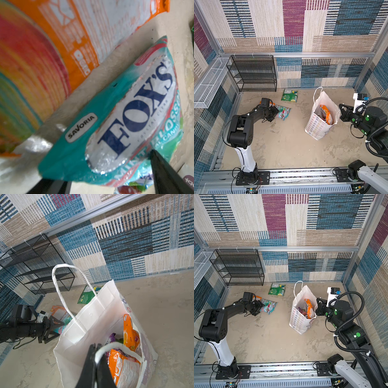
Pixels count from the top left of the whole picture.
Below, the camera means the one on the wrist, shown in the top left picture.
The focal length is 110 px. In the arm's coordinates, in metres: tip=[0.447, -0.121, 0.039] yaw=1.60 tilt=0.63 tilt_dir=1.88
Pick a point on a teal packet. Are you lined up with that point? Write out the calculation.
Teal packet: pixel (131, 109)
Spot straight below the gripper: (111, 156)
Error right in the picture ~ 0.007 m
Error up in the picture ~ 0.045 m
Picture right, in the arm's axes = (cos(yaw), sin(yaw)) = (cos(1.60), sin(1.60)) = (-0.029, 1.000)
Picture up, in the arm's axes = (-sin(yaw), cos(yaw)) = (-1.000, -0.029)
Move = error right * picture right + error up * picture up = 0.007 * (-0.029, 1.000) + 0.045 * (-1.000, -0.029) = (-0.045, 0.006) m
Goal = tip + move = (0.447, -0.121) + (-0.045, 0.006) = (0.402, -0.115) m
Distance to move = sqrt((-0.045)**2 + 0.006**2) = 0.045 m
Lined up (within 0.02 m)? 0.045 >= 0.02, so no
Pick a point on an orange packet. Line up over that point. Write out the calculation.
Orange packet: pixel (80, 42)
Spot straight below the gripper: (111, 156)
Error right in the picture ~ -0.022 m
Error up in the picture ~ 0.083 m
Picture right, in the arm's axes = (cos(yaw), sin(yaw)) = (cos(1.60), sin(1.60)) = (-0.029, 1.000)
Picture up, in the arm's axes = (-sin(yaw), cos(yaw)) = (-1.000, -0.029)
Move = error right * picture right + error up * picture up = -0.022 * (-0.029, 1.000) + 0.083 * (-1.000, -0.029) = (-0.082, -0.024) m
Goal = tip + move = (0.447, -0.121) + (-0.082, -0.024) = (0.365, -0.145) m
Distance to move = sqrt((-0.082)**2 + (-0.024)**2) = 0.085 m
Already lined up (within 0.02 m)? 0.085 >= 0.02, so no
